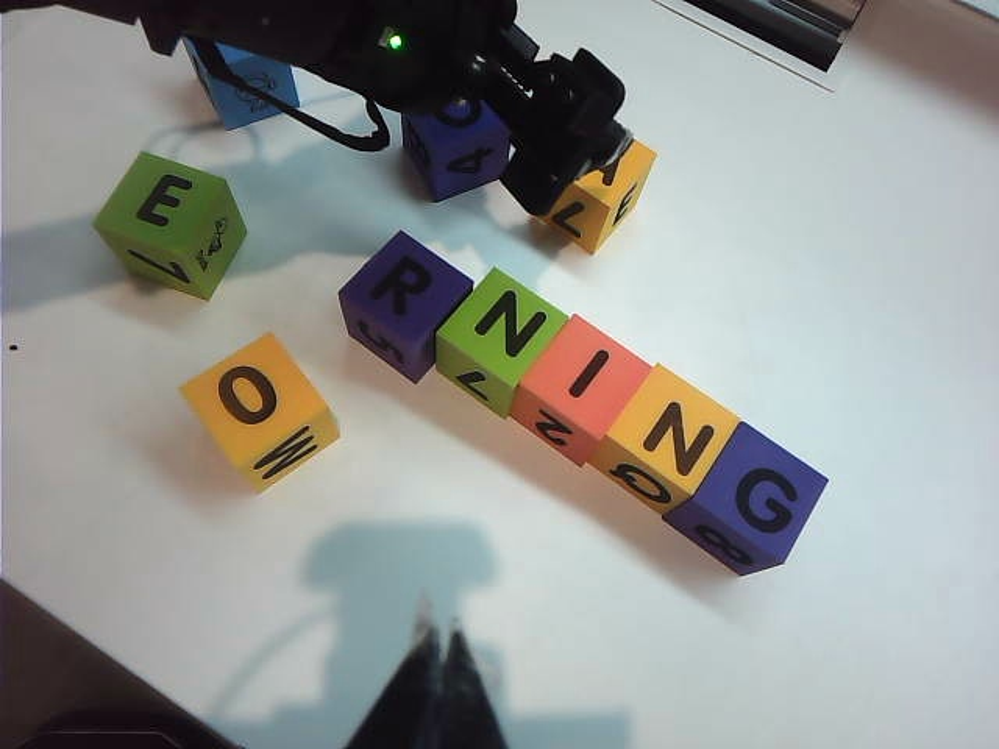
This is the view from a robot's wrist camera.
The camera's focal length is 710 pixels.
Tell me whether the blue block at 252,81 sits left of the fingers. Reply YES or NO.
=> YES.
In the wrist image, what vertical offset does the blue block at 252,81 have from the end effector's pointing axis? Give it in cm.
=> 0.6 cm up.
Distance the end effector must still advance to draw even with the blue block at 252,81? Give it in cm.
=> 39.3 cm.
